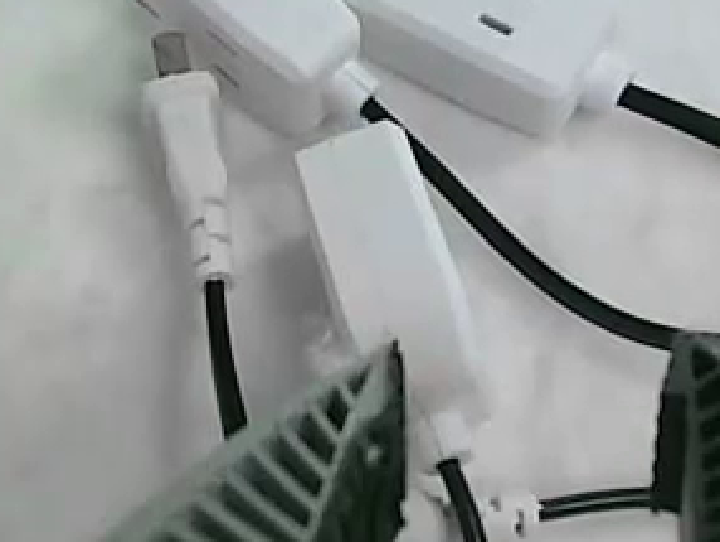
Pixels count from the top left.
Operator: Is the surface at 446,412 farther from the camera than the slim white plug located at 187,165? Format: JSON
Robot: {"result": false}
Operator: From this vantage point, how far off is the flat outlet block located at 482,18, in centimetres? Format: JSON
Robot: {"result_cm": 18.7}
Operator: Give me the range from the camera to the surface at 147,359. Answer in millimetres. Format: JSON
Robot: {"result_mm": 191}
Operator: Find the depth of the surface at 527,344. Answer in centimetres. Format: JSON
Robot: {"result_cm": 18.4}
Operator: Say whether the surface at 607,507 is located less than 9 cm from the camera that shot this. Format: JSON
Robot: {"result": false}
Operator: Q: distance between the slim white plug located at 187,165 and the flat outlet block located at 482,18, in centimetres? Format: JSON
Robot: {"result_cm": 5.4}
